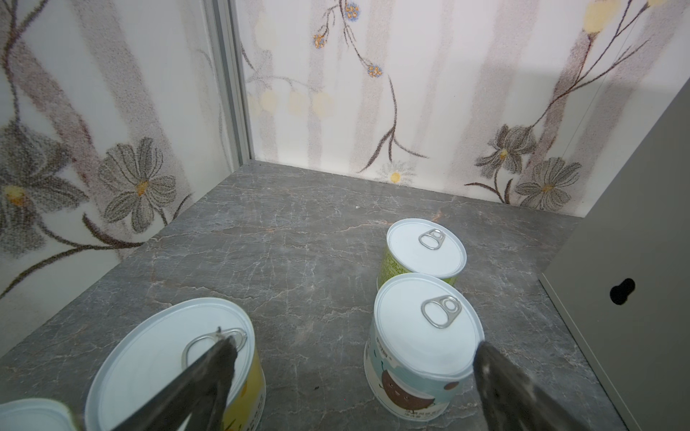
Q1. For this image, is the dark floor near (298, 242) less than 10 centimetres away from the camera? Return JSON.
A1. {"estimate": false}

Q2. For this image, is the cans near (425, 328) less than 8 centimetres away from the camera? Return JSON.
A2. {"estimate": false}

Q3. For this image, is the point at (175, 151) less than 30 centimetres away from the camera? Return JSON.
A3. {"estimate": false}

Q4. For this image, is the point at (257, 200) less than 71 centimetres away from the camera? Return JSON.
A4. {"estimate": true}

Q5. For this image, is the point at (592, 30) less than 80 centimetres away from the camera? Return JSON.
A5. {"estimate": true}

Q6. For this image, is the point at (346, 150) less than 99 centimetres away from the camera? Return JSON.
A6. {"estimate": true}

